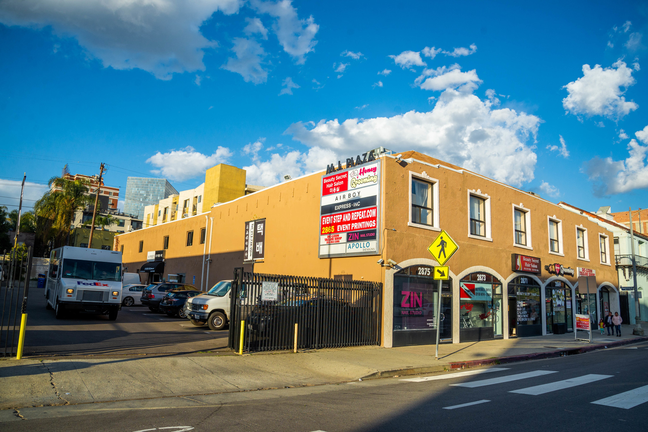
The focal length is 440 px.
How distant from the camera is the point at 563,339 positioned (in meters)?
21.1

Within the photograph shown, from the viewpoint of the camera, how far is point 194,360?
34.2 ft

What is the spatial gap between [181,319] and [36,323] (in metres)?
6.75

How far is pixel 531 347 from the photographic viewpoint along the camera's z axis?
16891mm

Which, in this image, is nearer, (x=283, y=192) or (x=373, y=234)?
(x=373, y=234)

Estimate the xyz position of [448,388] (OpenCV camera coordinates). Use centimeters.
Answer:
(249, 345, 870)

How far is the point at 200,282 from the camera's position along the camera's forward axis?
103ft

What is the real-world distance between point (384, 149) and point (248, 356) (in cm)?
931

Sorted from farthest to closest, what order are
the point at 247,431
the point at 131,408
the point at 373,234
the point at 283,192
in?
the point at 283,192, the point at 373,234, the point at 131,408, the point at 247,431

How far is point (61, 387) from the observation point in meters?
7.46

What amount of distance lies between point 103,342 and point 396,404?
29.0 ft

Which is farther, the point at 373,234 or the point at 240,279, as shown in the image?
the point at 373,234

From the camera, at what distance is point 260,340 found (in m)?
12.4

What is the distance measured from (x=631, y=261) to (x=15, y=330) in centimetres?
3997

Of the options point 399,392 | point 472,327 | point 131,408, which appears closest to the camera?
point 131,408

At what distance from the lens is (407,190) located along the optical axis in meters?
16.9

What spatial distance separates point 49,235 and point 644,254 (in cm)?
5824

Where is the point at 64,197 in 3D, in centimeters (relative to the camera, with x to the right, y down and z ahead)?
(-2733, -193, 4584)

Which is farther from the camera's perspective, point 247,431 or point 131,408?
point 131,408

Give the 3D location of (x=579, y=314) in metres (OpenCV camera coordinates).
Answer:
(12.37, 4.80, 21.06)

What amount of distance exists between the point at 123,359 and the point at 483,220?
653 inches

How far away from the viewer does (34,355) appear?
9.60 meters

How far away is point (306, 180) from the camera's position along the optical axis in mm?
20453
